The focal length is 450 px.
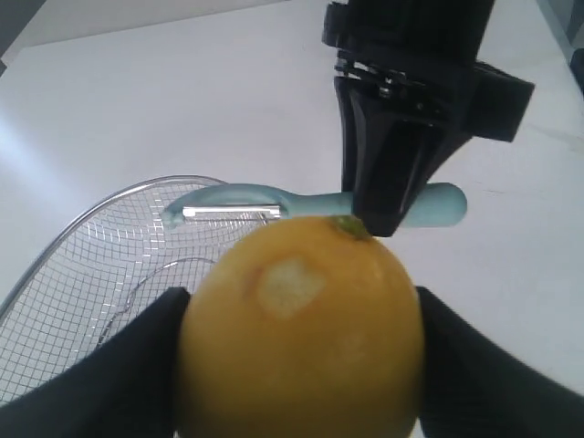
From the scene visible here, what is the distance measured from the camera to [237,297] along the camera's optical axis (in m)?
0.09

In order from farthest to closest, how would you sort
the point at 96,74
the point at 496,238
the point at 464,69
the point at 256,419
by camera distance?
the point at 96,74
the point at 496,238
the point at 464,69
the point at 256,419

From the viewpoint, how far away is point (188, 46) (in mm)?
611

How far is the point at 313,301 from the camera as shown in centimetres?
8.6

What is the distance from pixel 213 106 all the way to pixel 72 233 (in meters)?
0.23

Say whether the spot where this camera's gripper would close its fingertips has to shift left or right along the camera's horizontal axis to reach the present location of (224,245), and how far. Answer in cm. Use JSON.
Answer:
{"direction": "left", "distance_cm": 5.6}

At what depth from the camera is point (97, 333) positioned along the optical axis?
13.69 inches

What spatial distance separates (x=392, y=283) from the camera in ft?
0.31

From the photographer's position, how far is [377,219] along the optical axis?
18.7 centimetres

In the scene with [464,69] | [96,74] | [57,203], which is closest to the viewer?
[464,69]

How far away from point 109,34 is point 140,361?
2.349 feet

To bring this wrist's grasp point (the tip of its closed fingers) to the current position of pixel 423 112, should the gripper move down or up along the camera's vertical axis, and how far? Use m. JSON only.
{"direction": "up", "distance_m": 0.064}

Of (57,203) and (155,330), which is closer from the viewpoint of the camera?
(155,330)

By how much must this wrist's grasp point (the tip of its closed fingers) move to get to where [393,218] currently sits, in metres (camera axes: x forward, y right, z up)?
(0.066, 0.041, 0.024)

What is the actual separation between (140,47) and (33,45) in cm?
23.4

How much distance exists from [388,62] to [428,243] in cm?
21.0

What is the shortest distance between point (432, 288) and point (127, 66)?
500 mm

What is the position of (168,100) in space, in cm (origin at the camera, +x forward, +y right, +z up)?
(54.1, -14.7, 11.7)

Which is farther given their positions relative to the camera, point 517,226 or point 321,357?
point 517,226

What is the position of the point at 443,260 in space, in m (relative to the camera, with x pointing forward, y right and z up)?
(0.333, 0.112, -0.046)

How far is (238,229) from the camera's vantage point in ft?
1.14

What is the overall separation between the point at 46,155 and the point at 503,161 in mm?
489

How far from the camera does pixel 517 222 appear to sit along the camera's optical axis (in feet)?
1.10

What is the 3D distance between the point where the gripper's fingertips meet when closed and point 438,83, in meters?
0.10

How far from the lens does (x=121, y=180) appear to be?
0.47m

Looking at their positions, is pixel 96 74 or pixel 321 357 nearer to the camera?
pixel 321 357

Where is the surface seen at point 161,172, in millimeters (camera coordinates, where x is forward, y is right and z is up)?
(466, -134, 27)
